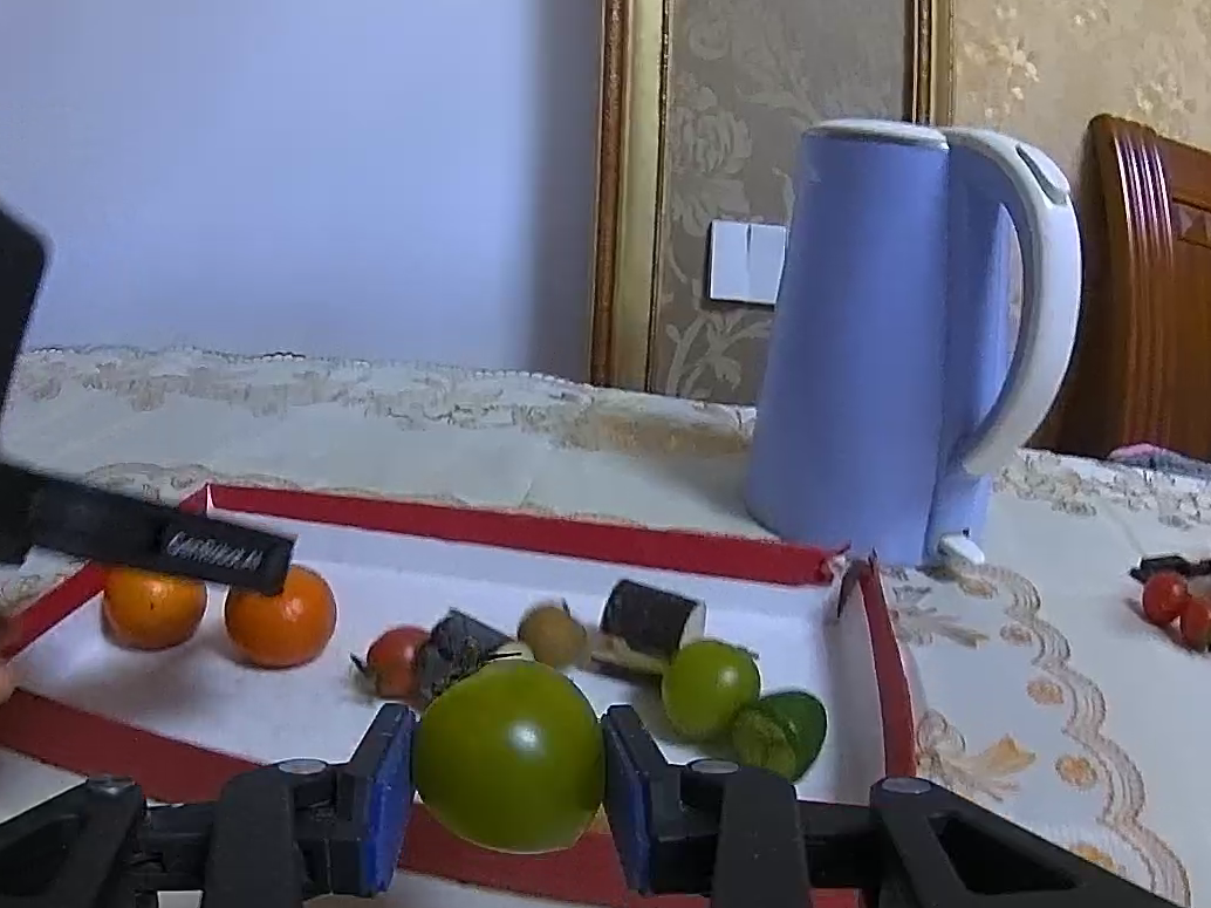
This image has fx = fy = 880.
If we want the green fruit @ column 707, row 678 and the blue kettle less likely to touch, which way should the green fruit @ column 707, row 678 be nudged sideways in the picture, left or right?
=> left
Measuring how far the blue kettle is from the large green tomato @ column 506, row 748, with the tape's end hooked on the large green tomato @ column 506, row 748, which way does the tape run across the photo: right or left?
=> right
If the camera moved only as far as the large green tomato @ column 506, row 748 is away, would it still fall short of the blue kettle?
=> yes
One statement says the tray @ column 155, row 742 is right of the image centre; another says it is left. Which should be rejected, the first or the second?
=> the first
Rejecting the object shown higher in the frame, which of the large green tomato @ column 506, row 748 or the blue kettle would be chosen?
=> the large green tomato
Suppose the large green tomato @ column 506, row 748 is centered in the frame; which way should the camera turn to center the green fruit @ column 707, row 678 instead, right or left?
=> right
